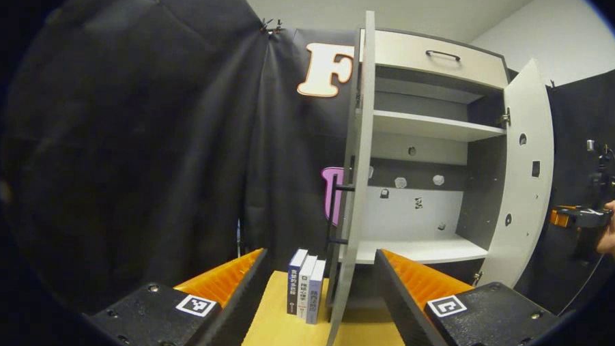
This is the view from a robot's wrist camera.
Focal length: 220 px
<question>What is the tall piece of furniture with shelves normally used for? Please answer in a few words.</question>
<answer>Storing items</answer>
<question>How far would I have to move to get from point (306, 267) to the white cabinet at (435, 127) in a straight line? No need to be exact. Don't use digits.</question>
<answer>sixty-one centimetres</answer>
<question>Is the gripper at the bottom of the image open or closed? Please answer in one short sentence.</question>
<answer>The gripper is open.</answer>
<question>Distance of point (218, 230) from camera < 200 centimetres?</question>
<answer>yes</answer>
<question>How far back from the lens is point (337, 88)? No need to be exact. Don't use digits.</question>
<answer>eighty-six centimetres</answer>
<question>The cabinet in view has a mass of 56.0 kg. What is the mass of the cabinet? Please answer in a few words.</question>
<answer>56.0 kg</answer>
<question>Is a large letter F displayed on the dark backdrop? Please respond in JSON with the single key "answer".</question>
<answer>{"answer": "yes"}</answer>
